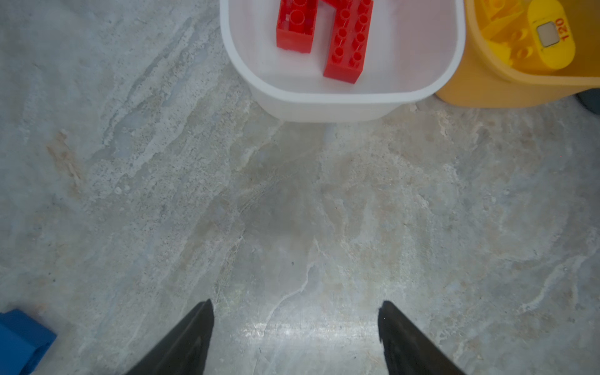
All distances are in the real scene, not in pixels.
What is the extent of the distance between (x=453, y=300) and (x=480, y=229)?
0.070m

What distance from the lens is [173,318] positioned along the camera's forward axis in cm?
17.7

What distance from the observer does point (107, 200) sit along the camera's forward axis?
18.0cm

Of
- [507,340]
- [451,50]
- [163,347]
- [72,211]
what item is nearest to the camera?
[163,347]

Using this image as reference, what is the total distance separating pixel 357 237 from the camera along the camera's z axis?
0.195m

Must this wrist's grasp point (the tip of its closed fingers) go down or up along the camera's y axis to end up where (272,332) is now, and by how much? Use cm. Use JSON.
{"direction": "down", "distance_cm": 6.3}

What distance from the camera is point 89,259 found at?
17.5 cm

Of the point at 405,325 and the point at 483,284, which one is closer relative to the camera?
the point at 405,325

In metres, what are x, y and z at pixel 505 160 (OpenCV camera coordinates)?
(0.214, -0.031, 0.212)

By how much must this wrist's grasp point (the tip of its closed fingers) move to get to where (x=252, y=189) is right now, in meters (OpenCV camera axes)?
(-0.038, -0.053, 0.096)

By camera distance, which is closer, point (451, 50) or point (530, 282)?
point (451, 50)

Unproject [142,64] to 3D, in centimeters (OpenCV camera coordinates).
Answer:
(-13.7, -10.8, 18.9)

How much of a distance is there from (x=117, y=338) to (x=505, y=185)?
38.0 cm

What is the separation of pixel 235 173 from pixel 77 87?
0.154 metres

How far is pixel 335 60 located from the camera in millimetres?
179

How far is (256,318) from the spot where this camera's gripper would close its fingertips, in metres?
0.108

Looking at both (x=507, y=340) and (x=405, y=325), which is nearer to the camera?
(x=405, y=325)

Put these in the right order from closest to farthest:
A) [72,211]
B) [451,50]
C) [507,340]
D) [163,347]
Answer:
[163,347] < [451,50] < [72,211] < [507,340]

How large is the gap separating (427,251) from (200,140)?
23.2 cm

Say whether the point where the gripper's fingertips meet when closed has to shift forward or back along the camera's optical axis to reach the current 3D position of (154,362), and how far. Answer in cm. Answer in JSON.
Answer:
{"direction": "back", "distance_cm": 3.2}

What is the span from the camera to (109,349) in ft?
0.564

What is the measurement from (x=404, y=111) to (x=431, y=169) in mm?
60

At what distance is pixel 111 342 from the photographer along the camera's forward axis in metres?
0.172

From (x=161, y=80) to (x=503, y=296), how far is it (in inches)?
14.69

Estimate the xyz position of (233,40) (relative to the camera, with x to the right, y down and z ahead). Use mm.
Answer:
(-38, -88, 130)

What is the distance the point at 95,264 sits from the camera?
175mm

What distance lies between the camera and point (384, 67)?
20.2cm
